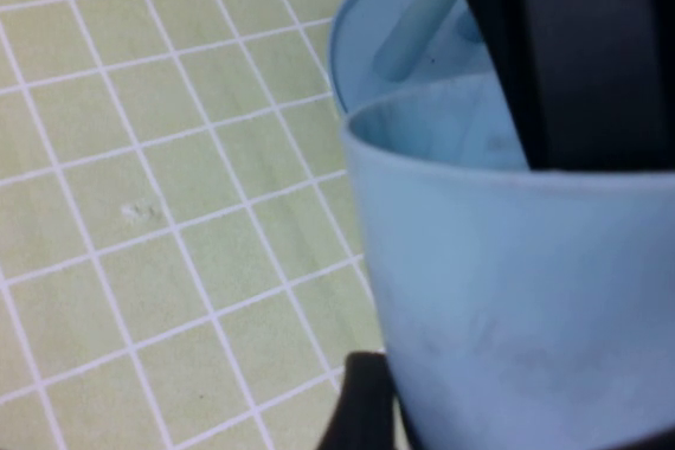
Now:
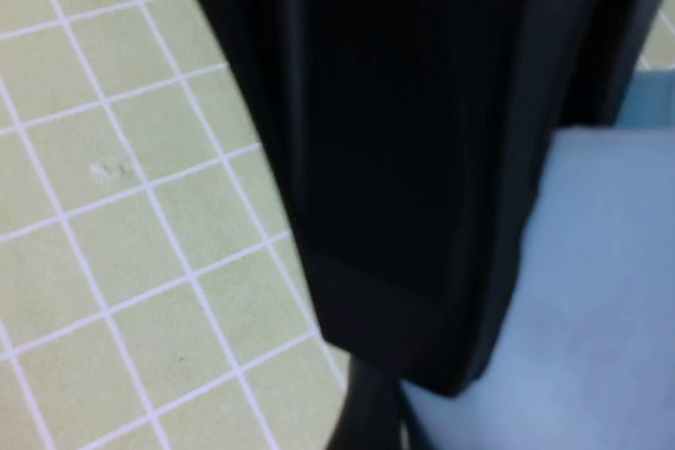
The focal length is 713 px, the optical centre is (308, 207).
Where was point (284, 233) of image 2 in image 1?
[303, 278]
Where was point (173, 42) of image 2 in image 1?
[203, 92]
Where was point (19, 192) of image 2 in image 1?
[54, 230]
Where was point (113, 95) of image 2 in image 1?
[145, 140]
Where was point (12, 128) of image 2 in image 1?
[50, 169]
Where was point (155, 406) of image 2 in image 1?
[175, 443]
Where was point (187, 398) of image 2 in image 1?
[206, 435]
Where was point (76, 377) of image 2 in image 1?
[100, 410]
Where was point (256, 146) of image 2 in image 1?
[278, 194]
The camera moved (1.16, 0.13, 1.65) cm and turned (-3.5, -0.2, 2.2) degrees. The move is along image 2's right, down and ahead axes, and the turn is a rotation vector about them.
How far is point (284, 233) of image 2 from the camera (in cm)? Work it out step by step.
Same point in image 1: (303, 278)
Lens distortion: small
Without the rotation = (303, 278) rotated by (3.5, 0.2, -2.2) degrees = (307, 234)
Shift in x = 307 - 284 = 23 px
Pixels from centre = 307 - 308 = -1 px
Depth = (focal length · move right - pixels from centre · move ahead) / shift = (713 · 1.16 - (-1) · 1.65) / 23 = (827.08 - (-1.65)) / 23 = 828.73 / 23 = 36.0 cm
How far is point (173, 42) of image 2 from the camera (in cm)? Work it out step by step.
Same point in image 1: (203, 92)
Lens distortion: small
Without the rotation = (203, 92) rotated by (3.5, 0.2, -2.2) degrees = (199, 51)
Shift in x = 199 - 173 = 26 px
Pixels from centre = 199 - 308 = -109 px
Depth = (focal length · move right - pixels from centre · move ahead) / shift = (713 · 1.16 - (-109) · 1.65) / 26 = (827.08 - (-179.85)) / 26 = 1006.93 / 26 = 38.7 cm
